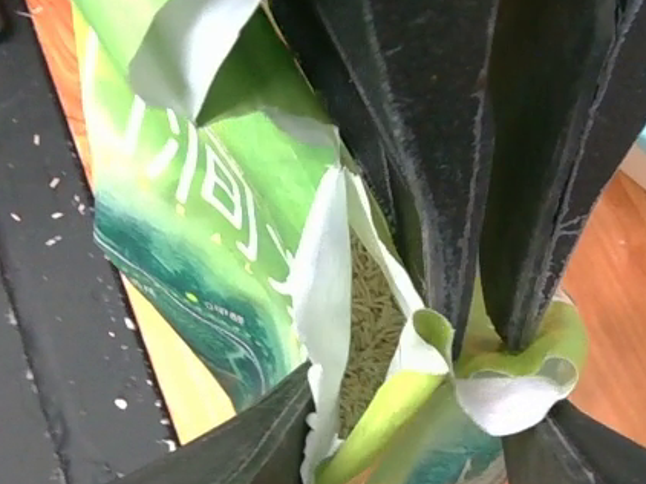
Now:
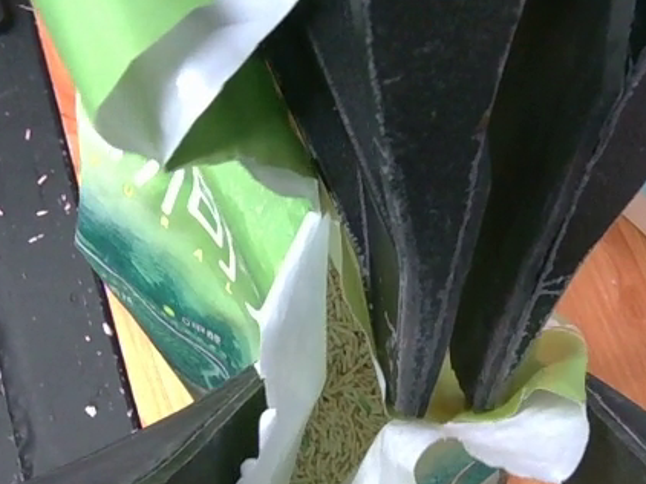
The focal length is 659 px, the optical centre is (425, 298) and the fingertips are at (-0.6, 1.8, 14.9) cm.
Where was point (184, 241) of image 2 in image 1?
[201, 226]
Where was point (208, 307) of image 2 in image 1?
[230, 288]
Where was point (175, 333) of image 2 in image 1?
[198, 318]
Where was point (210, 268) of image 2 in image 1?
[229, 251]
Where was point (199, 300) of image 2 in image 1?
[221, 283]
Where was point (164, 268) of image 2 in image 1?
[183, 256]
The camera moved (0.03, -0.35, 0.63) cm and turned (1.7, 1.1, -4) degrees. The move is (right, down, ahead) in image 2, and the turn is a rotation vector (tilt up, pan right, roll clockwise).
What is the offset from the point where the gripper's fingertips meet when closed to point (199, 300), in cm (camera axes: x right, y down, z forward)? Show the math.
In image 1: (221, 283)
Lens distortion: small, but the parallax is too slight for a reliable depth
Depth ≈ 20.7 cm
Right of the camera = (x - centre x) × depth / focal length = (199 - 425) × 20.7 / 659 = -7.1 cm
Down from the camera = (y - centre y) × depth / focal length = (300 - 298) × 20.7 / 659 = 0.1 cm
From the fingertips = (right, down, depth) - fingertips = (-7.1, 0.1, 20.7) - (-0.6, 1.8, 14.9) = (-6.5, -1.7, 5.8) cm
Between the fingers? no
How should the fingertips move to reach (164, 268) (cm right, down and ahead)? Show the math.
In image 1: (183, 256)
Lens distortion: small
Corrected for the turn = (183, 256) rotated by (-1.7, -1.1, 4) degrees = (172, 258)
Shift in y = 258 - 268 = -10 px
Pixels from centre = 258 - 298 = -40 px
Depth = (focal length × move down - pixels from centre × move ahead) / shift = (659 × (-0.35) - (-40) × 0.63) / (-10) = (-230.65 - (-25.2)) / (-10) = -205.45 / (-10) = 20.5 cm
Right of the camera = (x - centre x) × depth / focal length = (164 - 425) × 20.5 / 659 = -8.1 cm
Down from the camera = (y - centre y) × depth / focal length = (268 - 298) × 20.5 / 659 = -0.9 cm
From the fingertips = (right, down, depth) - fingertips = (-8.1, -0.9, 20.5) - (-0.6, 1.8, 14.9) = (-7.5, -2.7, 5.6) cm
Between the fingers? no
